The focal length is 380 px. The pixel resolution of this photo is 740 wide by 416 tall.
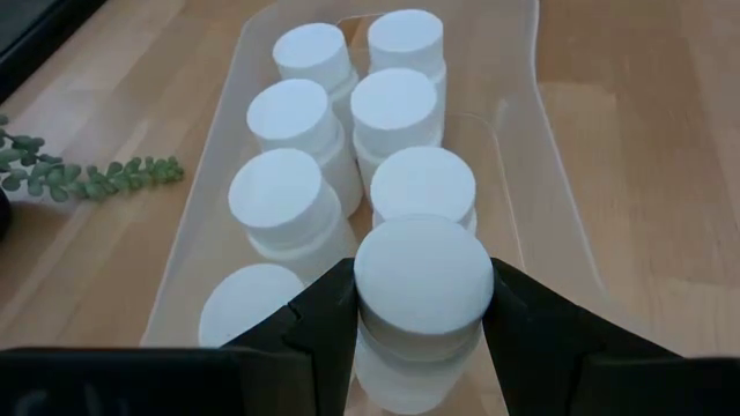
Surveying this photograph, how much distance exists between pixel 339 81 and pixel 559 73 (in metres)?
0.17

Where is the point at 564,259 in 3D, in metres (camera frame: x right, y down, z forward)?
(0.095, 0.024, 0.185)

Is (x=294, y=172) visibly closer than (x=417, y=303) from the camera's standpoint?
No

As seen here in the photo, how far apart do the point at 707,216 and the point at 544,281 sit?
0.09 m

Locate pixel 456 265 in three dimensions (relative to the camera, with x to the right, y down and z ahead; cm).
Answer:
(2.1, 1.4, 9.5)

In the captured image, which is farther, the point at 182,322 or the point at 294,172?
the point at 182,322

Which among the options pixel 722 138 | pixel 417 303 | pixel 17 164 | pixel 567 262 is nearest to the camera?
pixel 417 303

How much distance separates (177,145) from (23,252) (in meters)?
0.11

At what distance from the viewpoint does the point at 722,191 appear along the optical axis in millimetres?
194

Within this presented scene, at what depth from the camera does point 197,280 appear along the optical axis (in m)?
0.20

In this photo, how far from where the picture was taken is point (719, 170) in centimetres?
20.1

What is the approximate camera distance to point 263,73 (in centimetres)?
29.4

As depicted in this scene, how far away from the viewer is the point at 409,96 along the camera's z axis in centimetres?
15.2

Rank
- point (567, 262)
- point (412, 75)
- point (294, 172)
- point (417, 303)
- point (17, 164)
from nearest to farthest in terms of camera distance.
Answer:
point (417, 303), point (294, 172), point (412, 75), point (567, 262), point (17, 164)

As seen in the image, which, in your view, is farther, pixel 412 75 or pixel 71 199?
pixel 71 199

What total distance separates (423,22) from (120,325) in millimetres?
217

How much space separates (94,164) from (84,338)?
0.13 meters

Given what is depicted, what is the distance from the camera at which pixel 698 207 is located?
19.1cm

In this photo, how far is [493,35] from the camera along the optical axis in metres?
0.28

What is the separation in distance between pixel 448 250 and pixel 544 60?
22.7cm

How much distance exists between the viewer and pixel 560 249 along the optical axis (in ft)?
0.62

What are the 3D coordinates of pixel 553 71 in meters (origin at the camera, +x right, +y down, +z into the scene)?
(0.124, -0.097, 0.256)

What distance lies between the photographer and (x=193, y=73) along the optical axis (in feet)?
1.00
